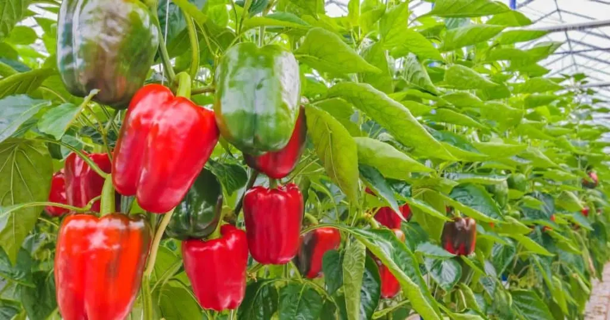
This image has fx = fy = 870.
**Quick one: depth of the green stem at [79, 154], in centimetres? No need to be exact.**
around 84 centimeters

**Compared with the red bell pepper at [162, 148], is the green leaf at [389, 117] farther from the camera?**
yes

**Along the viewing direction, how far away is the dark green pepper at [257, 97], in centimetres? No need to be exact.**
around 77 centimeters

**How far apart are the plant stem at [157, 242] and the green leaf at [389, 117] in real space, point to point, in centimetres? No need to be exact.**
around 26 centimeters

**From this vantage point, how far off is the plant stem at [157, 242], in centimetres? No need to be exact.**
around 82 centimeters

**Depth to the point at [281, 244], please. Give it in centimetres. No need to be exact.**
around 96 centimeters

